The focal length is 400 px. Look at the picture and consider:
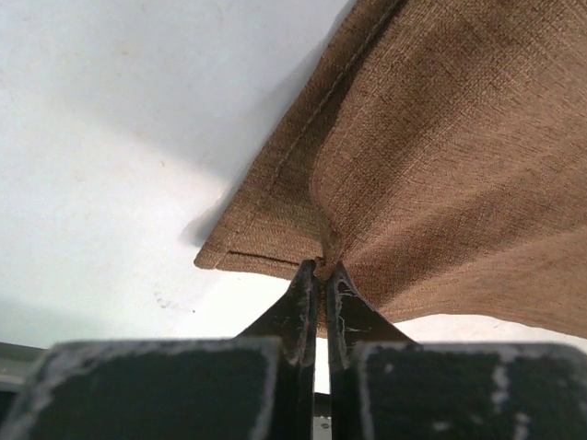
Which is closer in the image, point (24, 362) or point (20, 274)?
point (20, 274)

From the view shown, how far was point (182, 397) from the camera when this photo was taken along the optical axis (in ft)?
0.10

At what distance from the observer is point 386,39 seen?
0.11 m

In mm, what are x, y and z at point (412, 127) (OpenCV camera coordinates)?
(41, -32, 134)

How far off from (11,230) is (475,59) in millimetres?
160

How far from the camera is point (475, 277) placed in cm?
20.6

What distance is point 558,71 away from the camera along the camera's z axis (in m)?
0.13

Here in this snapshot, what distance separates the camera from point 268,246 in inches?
6.39

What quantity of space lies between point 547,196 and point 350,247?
0.10 m

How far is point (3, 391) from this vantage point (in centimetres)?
19.3

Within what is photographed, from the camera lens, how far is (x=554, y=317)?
280 mm

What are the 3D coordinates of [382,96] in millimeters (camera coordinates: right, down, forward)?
(29, -40, 125)

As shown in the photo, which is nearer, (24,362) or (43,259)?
(43,259)

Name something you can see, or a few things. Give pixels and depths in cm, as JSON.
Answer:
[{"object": "cloth", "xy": [490, 165], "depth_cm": 15.4}]

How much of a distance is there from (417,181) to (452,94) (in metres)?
0.03

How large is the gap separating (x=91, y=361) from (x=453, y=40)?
0.13m

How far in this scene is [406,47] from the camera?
117mm

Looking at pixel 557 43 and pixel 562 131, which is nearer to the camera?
pixel 557 43
